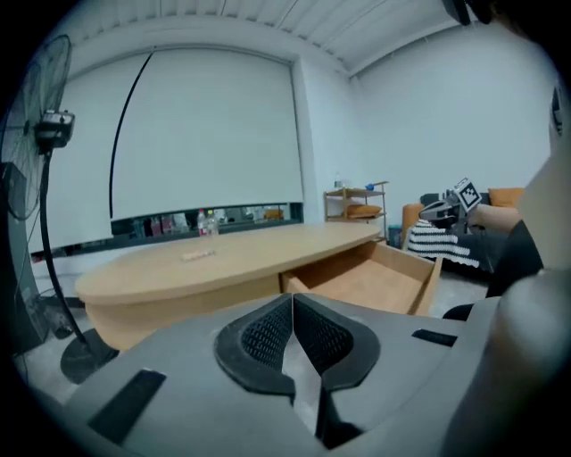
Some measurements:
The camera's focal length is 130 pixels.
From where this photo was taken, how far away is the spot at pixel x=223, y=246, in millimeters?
The spot at pixel x=223, y=246 sits about 380 millimeters away.

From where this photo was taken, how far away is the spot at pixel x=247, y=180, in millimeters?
The spot at pixel x=247, y=180 sits about 1103 millimeters away.

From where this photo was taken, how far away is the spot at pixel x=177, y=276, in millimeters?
The spot at pixel x=177, y=276 sits about 183 millimeters away.

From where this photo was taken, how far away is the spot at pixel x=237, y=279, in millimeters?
The spot at pixel x=237, y=279 sits about 187 millimeters away.

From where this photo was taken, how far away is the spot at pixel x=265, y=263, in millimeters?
The spot at pixel x=265, y=263 sits about 229 millimeters away.

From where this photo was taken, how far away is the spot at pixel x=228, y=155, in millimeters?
The spot at pixel x=228, y=155 sits about 1005 millimeters away.

